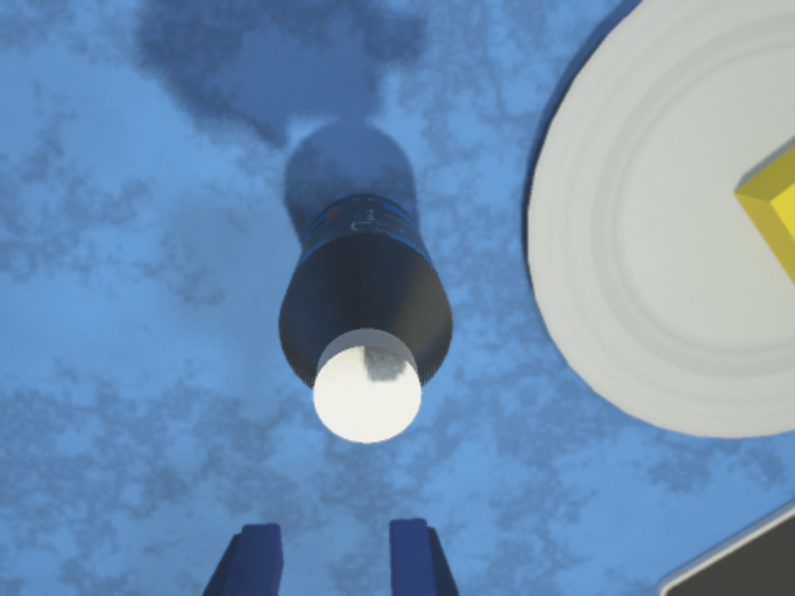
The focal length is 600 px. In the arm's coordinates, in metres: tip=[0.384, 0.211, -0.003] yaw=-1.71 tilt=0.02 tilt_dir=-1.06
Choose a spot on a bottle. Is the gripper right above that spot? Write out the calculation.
Bottle: pixel (363, 307)
Spot straight below the gripper: (343, 416)
Gap right in the picture ≈ 0.007 m
Gap up in the picture ≈ 0.023 m
Picture right, in the arm's axes = (cos(yaw), sin(yaw)) = (cos(-1.71), sin(-1.71)) = (-0.139, -0.990)
Picture up, in the arm's axes = (-sin(yaw), cos(yaw)) = (0.990, -0.139)
Move = gap right × picture right + gap up × picture up = 0.007 × (-0.139, -0.990) + 0.023 × (0.990, -0.139) = (0.022, -0.010) m
Goal = tip + move = (0.384, 0.211) + (0.022, -0.010) = (0.406, 0.201) m
Length of the move = √(0.022² + (-0.010)²) = 0.024 m
Lined up (within 0.02 m)? 0.024 ≥ 0.02, so no
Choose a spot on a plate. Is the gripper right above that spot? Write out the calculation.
Plate: pixel (676, 227)
Spot straight below the gripper: (343, 416)
Gap right in the picture ≈ 0.175 m
Gap up in the picture ≈ 0.013 m
Picture right, in the arm's axes = (cos(yaw), sin(yaw)) = (cos(-1.71), sin(-1.71)) = (-0.139, -0.990)
Picture up, in the arm's axes = (-sin(yaw), cos(yaw)) = (0.990, -0.139)
Move = gap right × picture right + gap up × picture up = 0.175 × (-0.139, -0.990) + 0.013 × (0.990, -0.139) = (-0.011, -0.175) m
Goal = tip + move = (0.384, 0.211) + (-0.011, -0.175) = (0.373, 0.036) m
Length of the move = √((-0.011)² + (-0.175)²) = 0.175 m
Lined up (within 0.02 m)? 0.175 ≥ 0.02, so no
